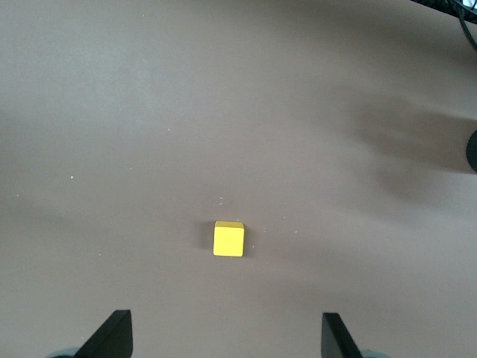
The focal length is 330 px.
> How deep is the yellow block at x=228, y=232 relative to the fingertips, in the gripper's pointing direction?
Around 37.6 centimetres forward.
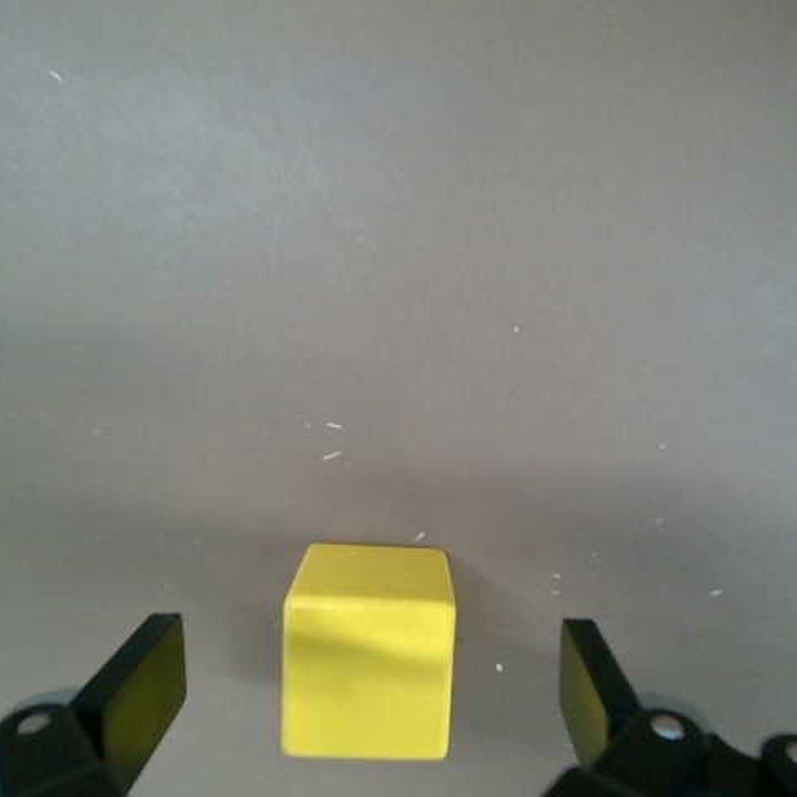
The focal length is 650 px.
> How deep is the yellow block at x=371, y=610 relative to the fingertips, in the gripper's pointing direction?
Around 1.7 centimetres forward.
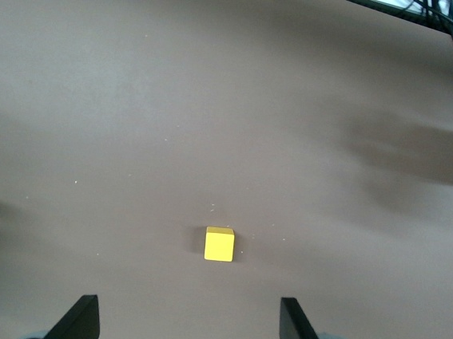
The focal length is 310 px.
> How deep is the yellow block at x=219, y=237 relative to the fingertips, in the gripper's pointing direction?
Around 37.2 centimetres forward.
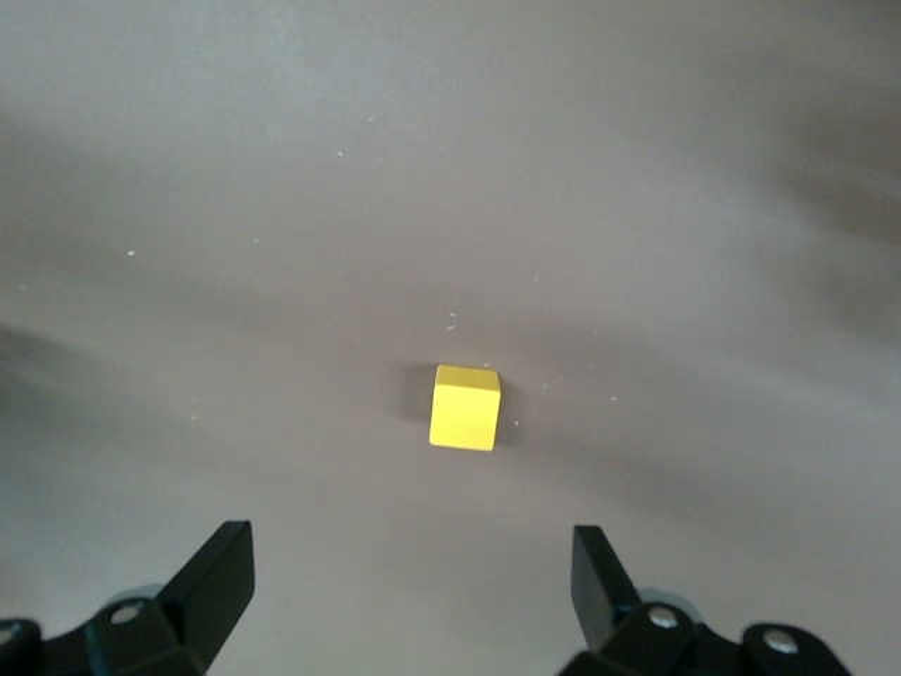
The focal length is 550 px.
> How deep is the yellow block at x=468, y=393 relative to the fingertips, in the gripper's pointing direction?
Around 23.9 centimetres forward.
